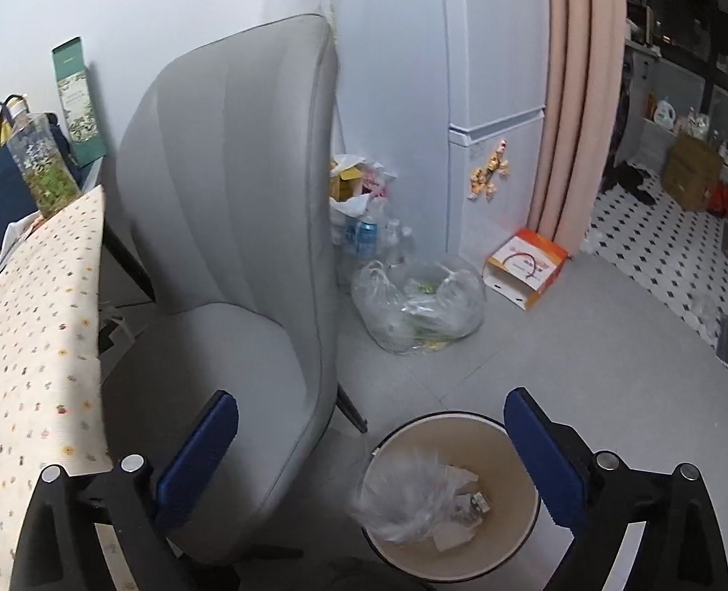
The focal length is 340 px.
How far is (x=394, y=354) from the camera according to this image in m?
0.985

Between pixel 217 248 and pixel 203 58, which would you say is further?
pixel 217 248

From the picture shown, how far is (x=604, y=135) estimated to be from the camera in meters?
0.736

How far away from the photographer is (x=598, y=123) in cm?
71.8

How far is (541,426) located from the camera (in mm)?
81

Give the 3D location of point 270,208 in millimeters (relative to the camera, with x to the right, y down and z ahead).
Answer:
(-105, -98, 359)

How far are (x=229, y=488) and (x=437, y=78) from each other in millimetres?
880

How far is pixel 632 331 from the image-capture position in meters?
0.900

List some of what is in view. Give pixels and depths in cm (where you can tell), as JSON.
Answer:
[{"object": "dotted cloth", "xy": [15, 342]}, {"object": "grey padded chair", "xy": [228, 212], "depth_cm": 47.2}, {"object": "round cream bin", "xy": [445, 419], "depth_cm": 43.8}, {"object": "crushed clear plastic bottle", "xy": [405, 495]}]

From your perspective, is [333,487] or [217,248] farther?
[333,487]

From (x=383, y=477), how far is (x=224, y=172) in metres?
0.510

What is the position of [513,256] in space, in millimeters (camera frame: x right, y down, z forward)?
(509, -135, 1060)

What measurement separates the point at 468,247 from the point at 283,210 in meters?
0.769

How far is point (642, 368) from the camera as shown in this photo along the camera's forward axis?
80.2cm

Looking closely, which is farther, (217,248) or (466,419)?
(217,248)

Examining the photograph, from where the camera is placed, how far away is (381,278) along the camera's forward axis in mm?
877

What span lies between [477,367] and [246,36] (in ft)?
3.112

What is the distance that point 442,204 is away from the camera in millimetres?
894
